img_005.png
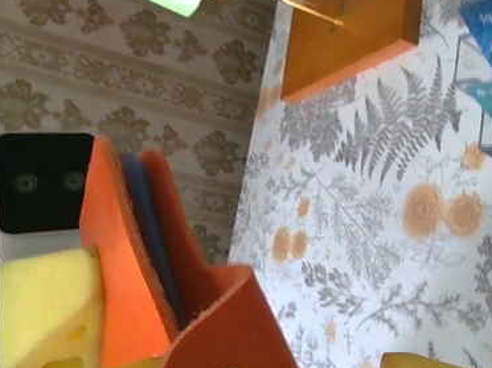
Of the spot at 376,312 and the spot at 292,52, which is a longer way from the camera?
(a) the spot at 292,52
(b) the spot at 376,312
a
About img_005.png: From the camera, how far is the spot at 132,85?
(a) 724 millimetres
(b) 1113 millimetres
a
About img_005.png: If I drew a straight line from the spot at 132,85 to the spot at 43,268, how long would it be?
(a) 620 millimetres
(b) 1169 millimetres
a
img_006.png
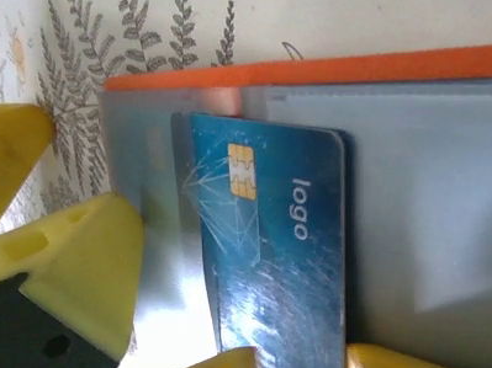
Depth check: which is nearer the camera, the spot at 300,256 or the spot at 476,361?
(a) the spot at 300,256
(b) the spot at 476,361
b
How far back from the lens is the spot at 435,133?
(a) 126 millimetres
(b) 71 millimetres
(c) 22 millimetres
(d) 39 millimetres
b
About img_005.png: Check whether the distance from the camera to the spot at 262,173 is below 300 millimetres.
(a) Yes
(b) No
b
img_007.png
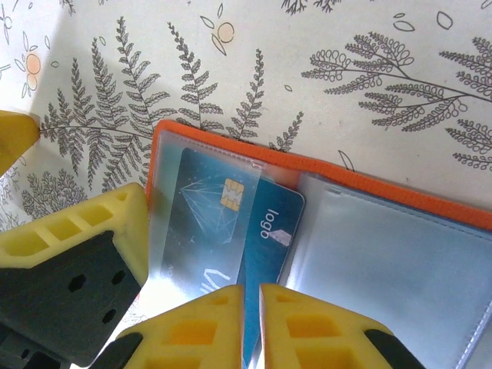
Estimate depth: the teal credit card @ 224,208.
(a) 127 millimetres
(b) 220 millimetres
a
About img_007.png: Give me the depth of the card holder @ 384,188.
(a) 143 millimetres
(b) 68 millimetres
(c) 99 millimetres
c
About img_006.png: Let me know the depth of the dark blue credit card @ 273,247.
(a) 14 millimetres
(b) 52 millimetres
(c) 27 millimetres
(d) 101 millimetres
d
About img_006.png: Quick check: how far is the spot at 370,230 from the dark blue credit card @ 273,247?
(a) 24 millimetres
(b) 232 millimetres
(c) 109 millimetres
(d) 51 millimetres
a
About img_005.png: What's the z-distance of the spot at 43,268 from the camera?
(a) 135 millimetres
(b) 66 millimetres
a
